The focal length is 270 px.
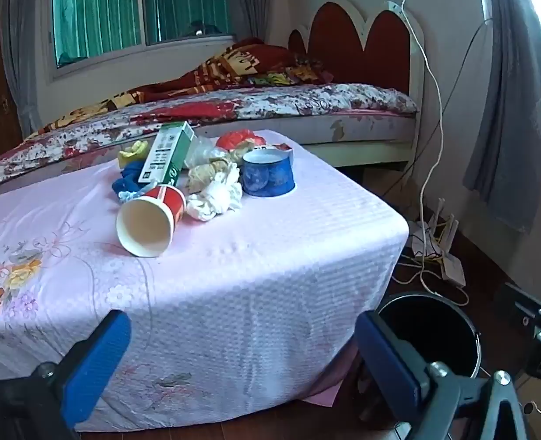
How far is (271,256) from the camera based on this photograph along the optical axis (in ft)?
0.915

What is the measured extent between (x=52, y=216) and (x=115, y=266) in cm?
26.2

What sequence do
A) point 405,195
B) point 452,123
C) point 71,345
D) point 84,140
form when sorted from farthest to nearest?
point 405,195 > point 452,123 > point 84,140 > point 71,345

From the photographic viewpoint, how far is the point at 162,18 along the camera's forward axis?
167.1 centimetres

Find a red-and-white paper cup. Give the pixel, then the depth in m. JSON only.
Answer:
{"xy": [152, 222], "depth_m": 0.270}

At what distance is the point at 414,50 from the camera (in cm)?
86.3

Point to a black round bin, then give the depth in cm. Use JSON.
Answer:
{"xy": [441, 336], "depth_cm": 45.4}

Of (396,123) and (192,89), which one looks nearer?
(396,123)

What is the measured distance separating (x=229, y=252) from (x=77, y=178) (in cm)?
52.5

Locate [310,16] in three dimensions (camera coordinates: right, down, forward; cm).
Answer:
(32.8, -144.8, 149.9)

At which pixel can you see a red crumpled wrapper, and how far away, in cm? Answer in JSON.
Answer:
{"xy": [237, 138], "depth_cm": 50.5}

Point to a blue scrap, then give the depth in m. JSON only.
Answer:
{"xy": [128, 182], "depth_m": 0.404}

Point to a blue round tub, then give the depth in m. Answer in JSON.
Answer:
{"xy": [268, 173], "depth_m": 0.371}

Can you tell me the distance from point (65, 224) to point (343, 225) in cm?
42.7

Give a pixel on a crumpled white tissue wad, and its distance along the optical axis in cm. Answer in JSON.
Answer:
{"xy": [215, 198], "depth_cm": 33.9}

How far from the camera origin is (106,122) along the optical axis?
2.165ft

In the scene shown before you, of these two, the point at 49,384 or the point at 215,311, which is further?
the point at 215,311

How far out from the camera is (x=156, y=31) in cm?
170.3

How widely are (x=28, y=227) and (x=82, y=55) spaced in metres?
2.112

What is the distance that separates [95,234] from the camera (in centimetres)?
32.2

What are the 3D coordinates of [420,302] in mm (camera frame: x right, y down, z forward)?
(312, 160, 469)

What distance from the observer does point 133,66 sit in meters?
1.681

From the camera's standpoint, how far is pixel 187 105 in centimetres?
77.7
